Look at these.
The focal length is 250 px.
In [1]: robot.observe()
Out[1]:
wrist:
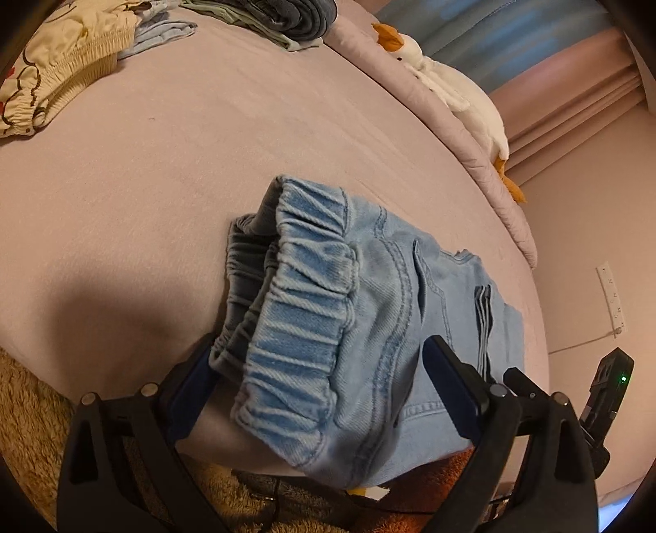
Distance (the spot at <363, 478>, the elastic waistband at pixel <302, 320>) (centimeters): 7.1
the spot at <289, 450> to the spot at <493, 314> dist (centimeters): 28.7
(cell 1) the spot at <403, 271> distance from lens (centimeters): 10.5
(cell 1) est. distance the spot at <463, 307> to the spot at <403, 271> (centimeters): 15.7
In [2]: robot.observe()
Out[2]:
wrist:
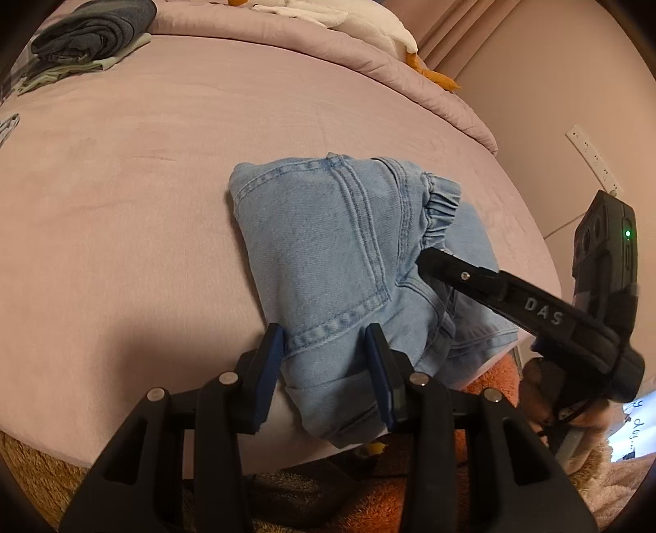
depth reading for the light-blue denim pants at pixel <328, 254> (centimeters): 12.3
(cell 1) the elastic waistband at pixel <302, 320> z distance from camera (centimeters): 7.6
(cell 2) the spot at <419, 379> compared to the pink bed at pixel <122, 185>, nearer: spot at <419, 379>
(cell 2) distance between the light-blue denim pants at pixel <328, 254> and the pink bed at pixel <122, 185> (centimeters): 15.6
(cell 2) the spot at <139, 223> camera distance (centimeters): 12.4
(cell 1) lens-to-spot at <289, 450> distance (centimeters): 6.2
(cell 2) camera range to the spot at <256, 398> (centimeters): 7.0
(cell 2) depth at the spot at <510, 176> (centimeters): 100.8
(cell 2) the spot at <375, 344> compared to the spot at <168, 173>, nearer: spot at <375, 344>
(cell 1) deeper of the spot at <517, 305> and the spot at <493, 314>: spot at <517, 305>
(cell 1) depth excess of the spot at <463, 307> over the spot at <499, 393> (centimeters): 15.8
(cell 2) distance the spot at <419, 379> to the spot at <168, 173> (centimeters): 19.8
